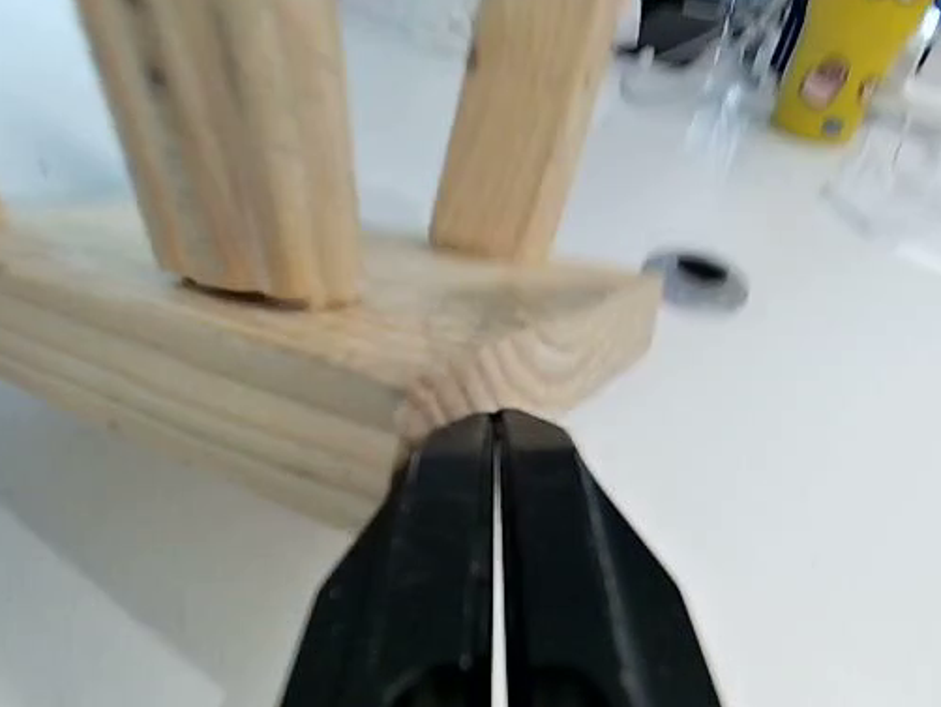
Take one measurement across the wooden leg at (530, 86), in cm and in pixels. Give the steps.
Real size: about 4.2 cm
Edges: (467, 70), (593, 102)
Apparent size = sqrt((593 - 467)^2 + (102 - 70)^2) = 130 px
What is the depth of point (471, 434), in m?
0.084
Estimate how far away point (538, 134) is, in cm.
18.3
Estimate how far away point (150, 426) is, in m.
0.126
